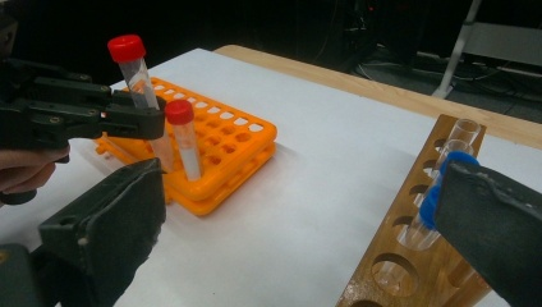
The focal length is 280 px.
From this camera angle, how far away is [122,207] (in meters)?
0.064

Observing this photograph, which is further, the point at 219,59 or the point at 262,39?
the point at 262,39

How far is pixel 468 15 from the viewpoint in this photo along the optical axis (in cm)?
130.0

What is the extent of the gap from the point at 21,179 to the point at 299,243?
8.85 inches

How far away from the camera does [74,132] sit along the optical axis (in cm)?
18.4

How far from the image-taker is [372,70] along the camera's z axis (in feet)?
6.067

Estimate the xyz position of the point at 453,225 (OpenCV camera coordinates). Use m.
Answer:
(0.053, 0.021, 0.080)

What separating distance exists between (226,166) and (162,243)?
93 mm

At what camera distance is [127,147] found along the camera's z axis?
293 mm

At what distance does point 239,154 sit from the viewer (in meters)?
0.274

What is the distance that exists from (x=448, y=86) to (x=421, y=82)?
7.99 inches

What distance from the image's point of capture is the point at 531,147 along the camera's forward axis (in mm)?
325

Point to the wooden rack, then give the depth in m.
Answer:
(408, 255), 0.146 m

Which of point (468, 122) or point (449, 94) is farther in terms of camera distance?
point (449, 94)

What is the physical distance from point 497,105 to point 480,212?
6.008ft

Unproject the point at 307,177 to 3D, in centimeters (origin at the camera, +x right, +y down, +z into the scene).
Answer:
(4.1, 2.7, 31.2)

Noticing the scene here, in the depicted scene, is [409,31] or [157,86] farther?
[409,31]

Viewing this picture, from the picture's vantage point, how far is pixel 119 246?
0.063 metres
